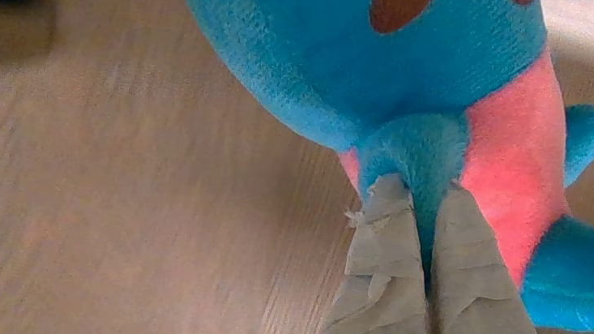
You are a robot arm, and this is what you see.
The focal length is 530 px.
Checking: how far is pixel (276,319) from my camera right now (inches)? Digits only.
22.7

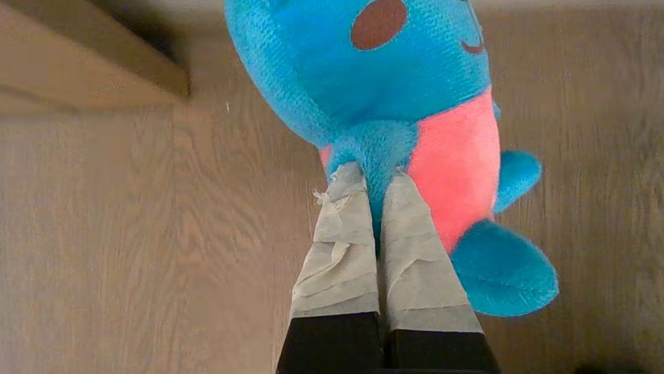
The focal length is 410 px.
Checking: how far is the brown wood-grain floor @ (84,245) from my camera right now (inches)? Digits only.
22.4

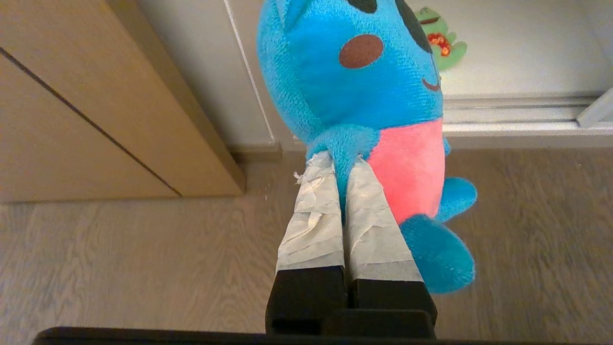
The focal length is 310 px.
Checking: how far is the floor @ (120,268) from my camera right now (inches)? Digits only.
27.3

